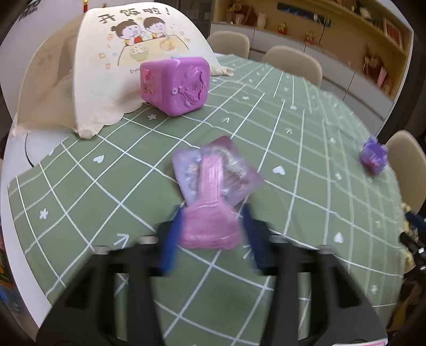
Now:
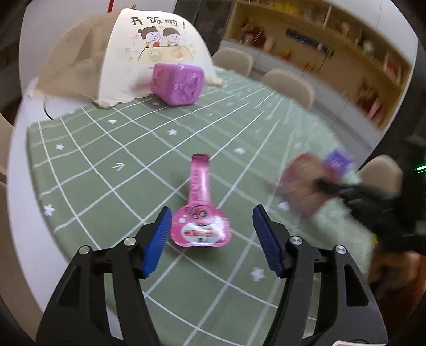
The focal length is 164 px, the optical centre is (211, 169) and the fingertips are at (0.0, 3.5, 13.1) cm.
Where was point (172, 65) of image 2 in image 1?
[164, 61]
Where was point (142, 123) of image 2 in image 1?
[138, 155]
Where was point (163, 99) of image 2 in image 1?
[160, 110]
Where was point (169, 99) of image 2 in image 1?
[168, 109]
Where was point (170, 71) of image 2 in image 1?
[162, 71]
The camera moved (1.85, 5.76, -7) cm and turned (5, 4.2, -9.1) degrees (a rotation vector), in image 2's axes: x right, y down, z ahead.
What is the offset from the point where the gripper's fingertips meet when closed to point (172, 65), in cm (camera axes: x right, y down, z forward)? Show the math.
Match in image 1: (164, 61)
Lens distortion: too large to triangulate
Estimated depth ~ 24.6 cm
Right of the camera ~ -7.1 cm
Down from the camera ~ -18.9 cm
From the fingertips = (right, down, depth) - fingertips = (-7.1, -18.9, 24.6) - (0.0, 3.5, 13.1) = (-7.1, -22.4, 11.5) cm
Between the fingers? no
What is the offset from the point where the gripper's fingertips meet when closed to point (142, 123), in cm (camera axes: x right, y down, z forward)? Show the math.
Match in image 1: (138, 155)
Lens distortion: too large to triangulate
Estimated depth ~ 23.6 cm
Right of the camera ~ -11.0 cm
Down from the camera ~ -7.3 cm
From the fingertips = (right, down, depth) - fingertips = (-11.0, -7.3, 23.6) - (0.0, 3.5, 13.1) = (-11.0, -10.8, 10.5) cm
Between the fingers? no
